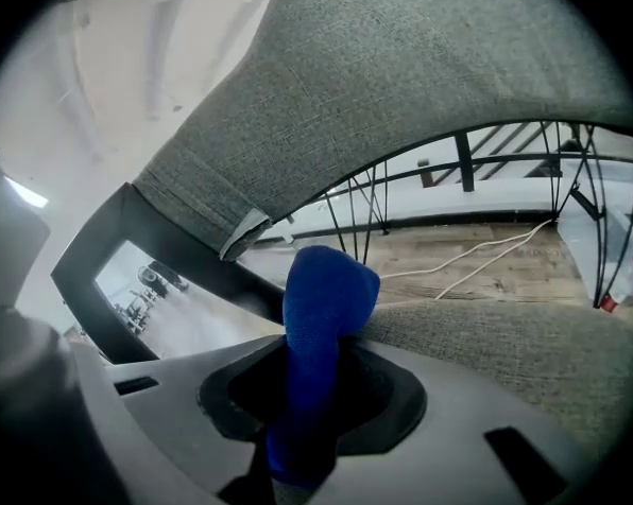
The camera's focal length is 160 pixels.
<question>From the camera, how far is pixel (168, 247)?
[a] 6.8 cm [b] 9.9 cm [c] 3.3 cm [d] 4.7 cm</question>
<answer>b</answer>
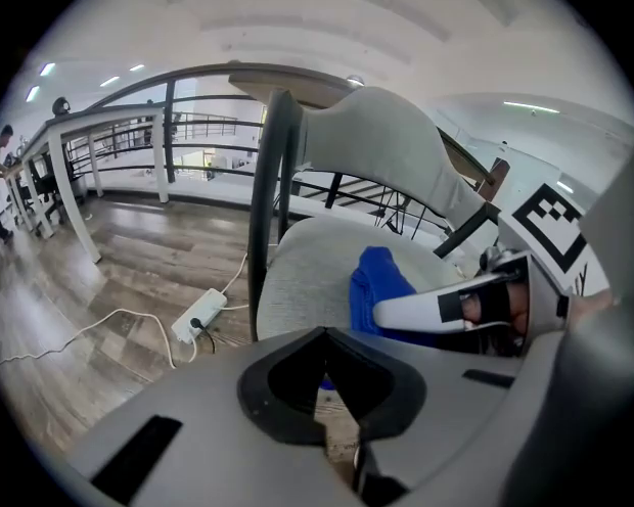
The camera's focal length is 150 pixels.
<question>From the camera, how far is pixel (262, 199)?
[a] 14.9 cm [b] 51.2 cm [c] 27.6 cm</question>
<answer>a</answer>
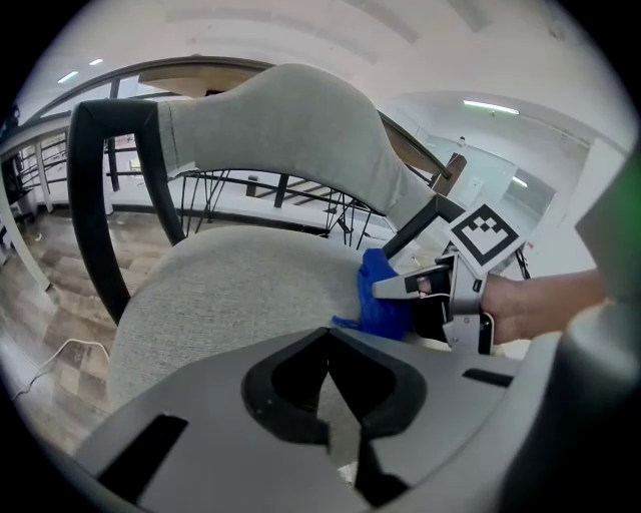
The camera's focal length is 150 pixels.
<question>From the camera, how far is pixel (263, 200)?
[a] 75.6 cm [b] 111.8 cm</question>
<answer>b</answer>
